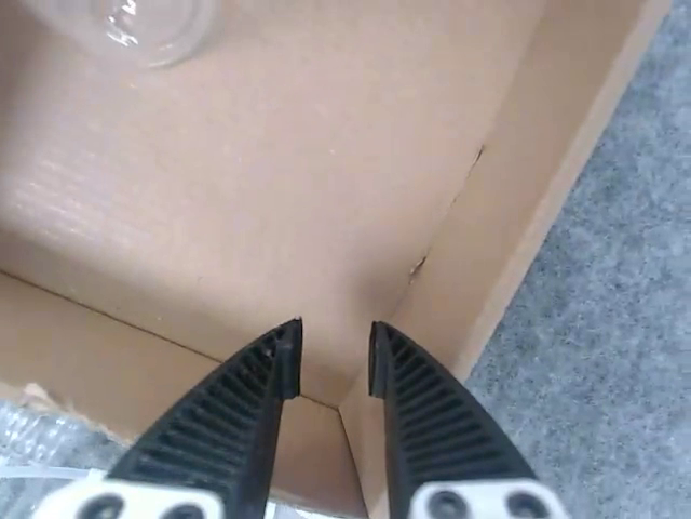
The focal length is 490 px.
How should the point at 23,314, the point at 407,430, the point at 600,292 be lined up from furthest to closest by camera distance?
1. the point at 600,292
2. the point at 23,314
3. the point at 407,430

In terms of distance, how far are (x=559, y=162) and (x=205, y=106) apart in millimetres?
103

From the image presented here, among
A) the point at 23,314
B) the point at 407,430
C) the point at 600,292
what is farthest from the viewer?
the point at 600,292

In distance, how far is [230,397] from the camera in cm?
9.9

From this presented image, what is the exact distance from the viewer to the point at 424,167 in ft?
0.521

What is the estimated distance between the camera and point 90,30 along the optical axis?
143 mm

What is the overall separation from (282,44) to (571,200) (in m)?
0.106

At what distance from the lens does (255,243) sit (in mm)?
157

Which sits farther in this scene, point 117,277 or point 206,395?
point 117,277

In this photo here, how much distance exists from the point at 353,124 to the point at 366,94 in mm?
10

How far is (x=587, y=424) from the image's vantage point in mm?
176

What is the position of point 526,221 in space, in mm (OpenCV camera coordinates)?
(41, -9, 117)

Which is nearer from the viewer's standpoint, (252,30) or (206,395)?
(206,395)

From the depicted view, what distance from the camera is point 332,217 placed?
15.9 cm

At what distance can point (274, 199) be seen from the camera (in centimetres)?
15.6

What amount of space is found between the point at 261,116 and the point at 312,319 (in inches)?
2.60

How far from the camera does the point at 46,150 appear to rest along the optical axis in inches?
5.82

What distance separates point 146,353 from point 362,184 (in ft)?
0.277

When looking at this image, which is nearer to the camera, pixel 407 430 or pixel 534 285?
pixel 407 430

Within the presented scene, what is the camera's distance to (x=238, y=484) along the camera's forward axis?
0.081 metres

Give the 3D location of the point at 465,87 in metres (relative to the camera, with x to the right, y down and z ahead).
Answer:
(0.035, -0.056, 0.158)

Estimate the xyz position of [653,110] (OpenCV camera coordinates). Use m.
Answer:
(0.099, -0.050, 0.163)

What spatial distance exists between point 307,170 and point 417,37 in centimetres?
5.4
